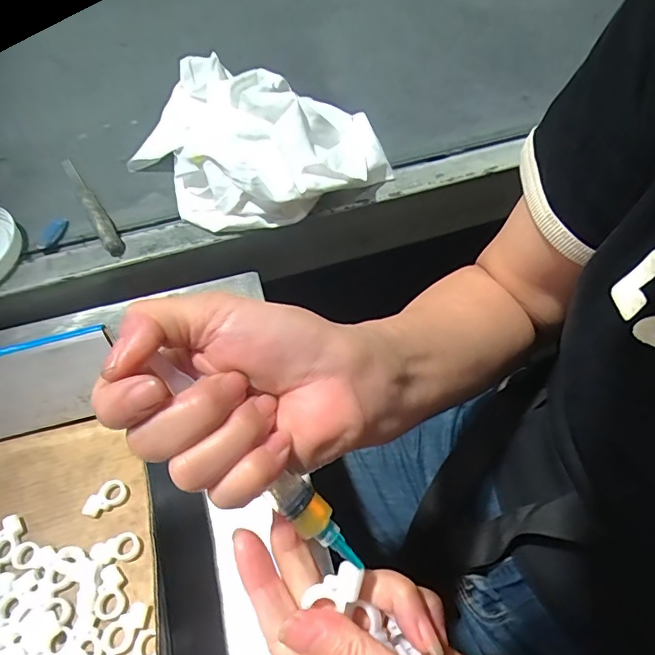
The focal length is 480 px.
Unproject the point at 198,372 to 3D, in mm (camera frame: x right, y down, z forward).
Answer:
(-54, 19, 201)

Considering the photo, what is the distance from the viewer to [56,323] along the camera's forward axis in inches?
18.09

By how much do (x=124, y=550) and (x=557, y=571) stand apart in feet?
0.968

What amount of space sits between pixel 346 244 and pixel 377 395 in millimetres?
334

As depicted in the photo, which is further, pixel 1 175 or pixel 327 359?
pixel 1 175

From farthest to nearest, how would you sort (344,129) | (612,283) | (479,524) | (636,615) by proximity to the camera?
(344,129)
(479,524)
(636,615)
(612,283)

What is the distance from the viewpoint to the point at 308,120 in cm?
47.7

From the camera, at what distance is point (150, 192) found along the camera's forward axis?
53.5cm

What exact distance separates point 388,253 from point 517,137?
7.78 inches

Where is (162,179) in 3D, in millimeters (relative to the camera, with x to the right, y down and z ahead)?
(-190, -170, 549)

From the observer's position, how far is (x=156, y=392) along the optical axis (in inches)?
6.66

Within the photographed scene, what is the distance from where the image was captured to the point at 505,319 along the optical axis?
12.60 inches

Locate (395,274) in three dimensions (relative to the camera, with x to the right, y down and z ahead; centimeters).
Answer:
(8.2, -6.4, 57.2)

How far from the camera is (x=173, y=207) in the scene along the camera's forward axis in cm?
52.1

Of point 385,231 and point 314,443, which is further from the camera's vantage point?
point 385,231

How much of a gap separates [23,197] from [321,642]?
54.6cm

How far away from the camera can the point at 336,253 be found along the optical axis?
53.1 cm

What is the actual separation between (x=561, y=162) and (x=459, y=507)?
11.43 inches

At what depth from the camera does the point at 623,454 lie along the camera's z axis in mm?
245

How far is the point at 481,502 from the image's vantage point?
39.5 centimetres

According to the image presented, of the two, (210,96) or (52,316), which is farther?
(210,96)

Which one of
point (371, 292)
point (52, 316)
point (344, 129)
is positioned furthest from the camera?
point (371, 292)

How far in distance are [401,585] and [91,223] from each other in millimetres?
456
